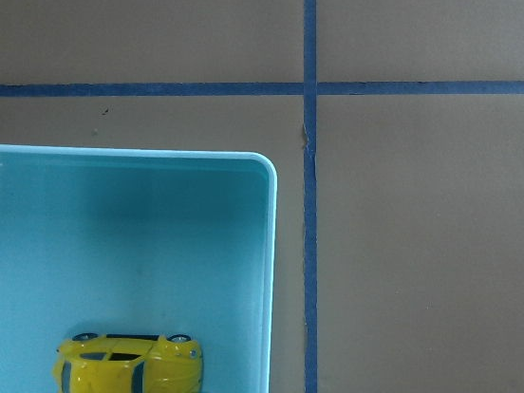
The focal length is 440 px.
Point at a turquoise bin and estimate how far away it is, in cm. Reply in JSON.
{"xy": [131, 241], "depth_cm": 34.2}
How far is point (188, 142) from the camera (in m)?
0.345
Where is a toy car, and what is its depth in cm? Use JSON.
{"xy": [106, 364], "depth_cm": 30.4}
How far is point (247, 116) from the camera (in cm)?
34.7
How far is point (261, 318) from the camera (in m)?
0.343
